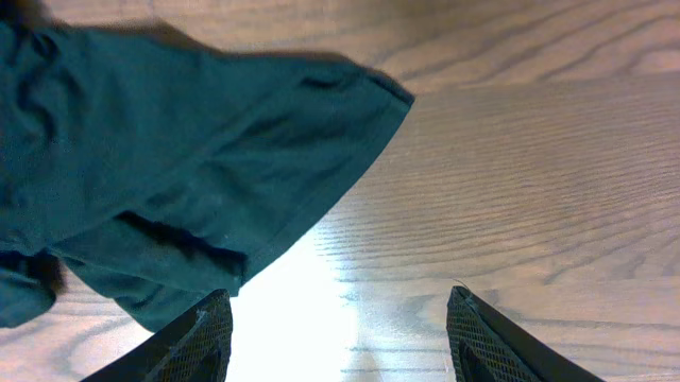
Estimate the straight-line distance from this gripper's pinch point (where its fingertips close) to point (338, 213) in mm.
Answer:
208

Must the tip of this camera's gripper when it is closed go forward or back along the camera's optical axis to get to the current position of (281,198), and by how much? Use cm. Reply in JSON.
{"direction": "forward", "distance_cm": 20.4}

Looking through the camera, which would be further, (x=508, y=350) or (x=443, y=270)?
(x=443, y=270)

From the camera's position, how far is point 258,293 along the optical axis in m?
0.313

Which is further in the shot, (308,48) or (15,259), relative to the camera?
(15,259)

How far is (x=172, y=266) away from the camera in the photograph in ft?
0.984

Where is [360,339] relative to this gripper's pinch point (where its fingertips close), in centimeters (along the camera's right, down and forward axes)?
(2.2, 10.4, 22.4)

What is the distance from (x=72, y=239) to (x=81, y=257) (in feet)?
0.060

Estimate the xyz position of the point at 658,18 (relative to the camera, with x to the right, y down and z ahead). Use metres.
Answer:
(0.260, -0.138, 0.278)

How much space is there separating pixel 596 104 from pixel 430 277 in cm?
20.4

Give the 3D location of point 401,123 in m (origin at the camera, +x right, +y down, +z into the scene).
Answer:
(0.054, -0.055, 0.290)

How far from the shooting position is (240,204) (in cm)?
30.0

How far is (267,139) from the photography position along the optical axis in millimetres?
292

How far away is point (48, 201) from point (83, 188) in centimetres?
3.4

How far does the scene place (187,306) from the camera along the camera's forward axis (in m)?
0.310

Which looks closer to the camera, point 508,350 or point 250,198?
point 508,350

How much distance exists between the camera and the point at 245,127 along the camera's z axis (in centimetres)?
29.1

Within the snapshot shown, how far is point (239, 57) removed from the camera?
282 millimetres

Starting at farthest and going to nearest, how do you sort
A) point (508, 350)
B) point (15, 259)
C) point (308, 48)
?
point (15, 259)
point (308, 48)
point (508, 350)

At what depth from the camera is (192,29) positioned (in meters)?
0.279

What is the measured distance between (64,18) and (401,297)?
0.369m

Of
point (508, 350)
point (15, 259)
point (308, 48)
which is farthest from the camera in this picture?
point (15, 259)

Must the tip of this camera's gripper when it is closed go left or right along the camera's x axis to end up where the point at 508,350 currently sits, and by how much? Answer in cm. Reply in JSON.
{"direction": "right", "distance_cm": 3.1}

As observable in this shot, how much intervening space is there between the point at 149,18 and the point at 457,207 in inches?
11.88

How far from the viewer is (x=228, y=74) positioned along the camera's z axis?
28.4cm

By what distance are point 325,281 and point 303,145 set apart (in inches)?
4.84

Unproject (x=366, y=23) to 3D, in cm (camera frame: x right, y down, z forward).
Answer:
(2.4, -13.4, 27.9)
